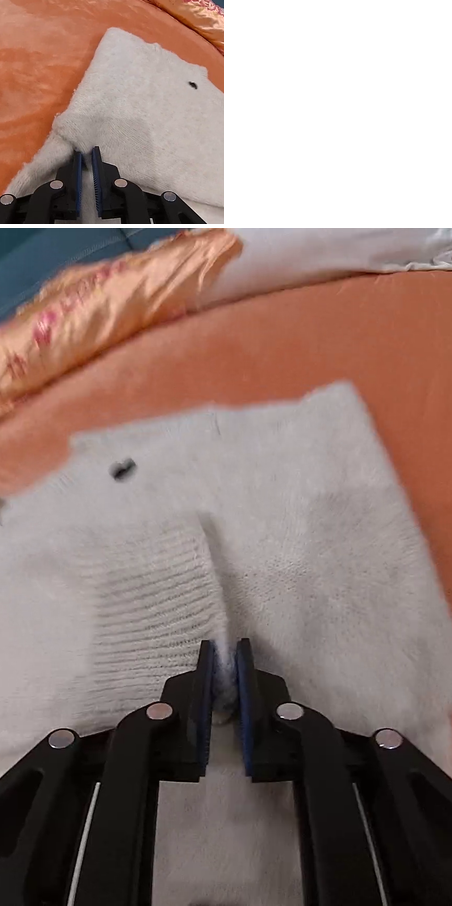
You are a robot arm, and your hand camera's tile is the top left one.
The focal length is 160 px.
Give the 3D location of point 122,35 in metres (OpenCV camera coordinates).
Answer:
(0.020, -0.117, 0.228)

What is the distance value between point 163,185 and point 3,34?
258mm

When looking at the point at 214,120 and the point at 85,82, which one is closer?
the point at 85,82

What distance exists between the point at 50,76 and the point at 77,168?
0.325ft

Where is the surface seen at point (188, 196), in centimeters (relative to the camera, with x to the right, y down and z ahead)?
(7.8, 8.0, 12.7)

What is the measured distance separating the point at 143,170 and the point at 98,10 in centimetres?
32.7

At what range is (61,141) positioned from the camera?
111 millimetres

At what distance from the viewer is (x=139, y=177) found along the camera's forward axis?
12.2 cm

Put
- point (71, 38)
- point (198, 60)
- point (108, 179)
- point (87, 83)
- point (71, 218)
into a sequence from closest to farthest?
point (71, 218), point (108, 179), point (87, 83), point (71, 38), point (198, 60)

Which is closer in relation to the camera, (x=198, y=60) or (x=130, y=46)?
(x=130, y=46)

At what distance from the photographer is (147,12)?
0.44 metres

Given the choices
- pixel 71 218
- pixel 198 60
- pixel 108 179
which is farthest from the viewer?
pixel 198 60

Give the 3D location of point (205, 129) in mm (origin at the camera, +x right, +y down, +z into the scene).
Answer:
(129, 22, 190)

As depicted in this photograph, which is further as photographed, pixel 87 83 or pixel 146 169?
pixel 87 83

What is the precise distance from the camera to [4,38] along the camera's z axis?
156 mm

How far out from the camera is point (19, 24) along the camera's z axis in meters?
0.18

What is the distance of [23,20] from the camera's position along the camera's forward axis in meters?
0.19

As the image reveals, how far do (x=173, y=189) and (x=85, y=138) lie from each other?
9.3 centimetres

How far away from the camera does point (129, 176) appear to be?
0.12 metres

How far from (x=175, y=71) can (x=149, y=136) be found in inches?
5.40

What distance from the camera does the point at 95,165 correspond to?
0.10 metres

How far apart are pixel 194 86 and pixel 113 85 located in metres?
0.15

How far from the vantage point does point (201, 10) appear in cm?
49.1
